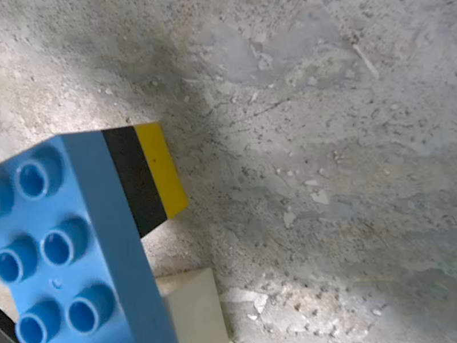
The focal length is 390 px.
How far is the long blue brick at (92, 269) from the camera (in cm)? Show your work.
Physical span ≈ 3.9 cm
Edges: (13, 298), (143, 252)
Span in pixels = √((143 - 13)² + (298 - 252)²) = 138 px
Depth = focal length · physical span / span in pixels = 390 · 3.9 / 138 = 11.0 cm
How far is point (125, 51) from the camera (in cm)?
13.9
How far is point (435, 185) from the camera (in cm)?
11.7
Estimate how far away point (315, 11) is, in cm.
11.8
